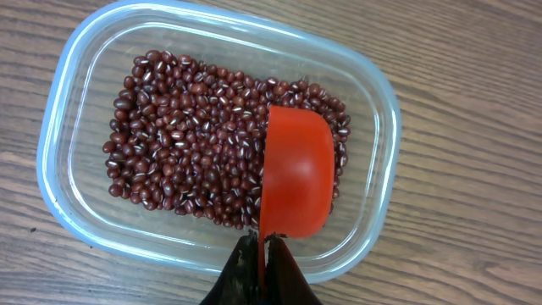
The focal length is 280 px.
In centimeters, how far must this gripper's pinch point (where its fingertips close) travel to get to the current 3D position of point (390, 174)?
7.4

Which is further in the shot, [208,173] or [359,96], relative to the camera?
[359,96]

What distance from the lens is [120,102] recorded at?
14.8cm

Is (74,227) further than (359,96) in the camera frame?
No

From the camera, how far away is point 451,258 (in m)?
0.215

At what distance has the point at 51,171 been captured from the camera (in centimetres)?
11.5

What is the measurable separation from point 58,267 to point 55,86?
0.136 m

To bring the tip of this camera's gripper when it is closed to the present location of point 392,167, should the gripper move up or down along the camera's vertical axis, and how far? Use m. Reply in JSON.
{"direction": "up", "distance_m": 0.027}

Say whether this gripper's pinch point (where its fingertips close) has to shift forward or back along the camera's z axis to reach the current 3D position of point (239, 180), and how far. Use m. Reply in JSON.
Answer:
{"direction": "forward", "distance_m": 0.071}

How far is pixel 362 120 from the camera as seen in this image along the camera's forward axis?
0.682 ft

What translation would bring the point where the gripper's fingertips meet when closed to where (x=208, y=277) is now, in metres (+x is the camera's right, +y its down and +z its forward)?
(-0.042, 0.055, 0.099)

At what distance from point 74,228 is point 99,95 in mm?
106

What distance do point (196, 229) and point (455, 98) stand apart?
22.2cm

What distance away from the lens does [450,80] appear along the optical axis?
0.711 ft

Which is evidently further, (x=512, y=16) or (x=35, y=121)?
(x=512, y=16)

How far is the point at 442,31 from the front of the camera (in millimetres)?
217

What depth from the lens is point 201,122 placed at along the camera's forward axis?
162mm

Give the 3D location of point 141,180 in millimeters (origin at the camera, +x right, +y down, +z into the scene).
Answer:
(-72, 17, 156)

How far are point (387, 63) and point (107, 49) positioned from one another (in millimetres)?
202

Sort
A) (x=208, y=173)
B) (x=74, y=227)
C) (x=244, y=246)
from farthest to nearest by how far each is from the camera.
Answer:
(x=208, y=173), (x=74, y=227), (x=244, y=246)

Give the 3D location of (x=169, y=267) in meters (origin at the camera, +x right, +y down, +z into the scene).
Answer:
(-0.069, 0.081, 0.191)

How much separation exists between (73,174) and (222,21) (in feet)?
0.481

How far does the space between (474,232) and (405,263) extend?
0.208ft

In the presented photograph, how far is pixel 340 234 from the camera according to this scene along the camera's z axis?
205 mm

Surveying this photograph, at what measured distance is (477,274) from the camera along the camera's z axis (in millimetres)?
218

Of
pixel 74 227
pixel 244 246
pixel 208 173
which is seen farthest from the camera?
pixel 208 173

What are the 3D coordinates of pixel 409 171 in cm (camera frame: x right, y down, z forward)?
(10.9, 1.6, 21.2)
